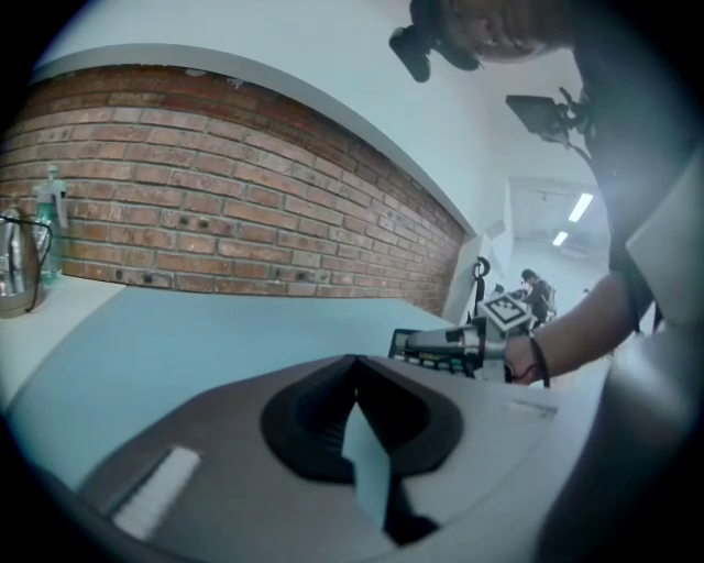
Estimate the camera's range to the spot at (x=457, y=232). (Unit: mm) 1330 millimeters.
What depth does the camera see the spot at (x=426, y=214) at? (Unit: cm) 97.0 centimeters.
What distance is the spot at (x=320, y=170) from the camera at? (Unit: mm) 527 millimeters.
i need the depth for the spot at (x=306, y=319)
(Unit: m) 0.489 meters.
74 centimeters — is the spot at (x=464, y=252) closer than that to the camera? No.
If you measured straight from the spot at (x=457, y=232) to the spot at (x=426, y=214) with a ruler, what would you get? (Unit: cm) 59.0 centimeters.
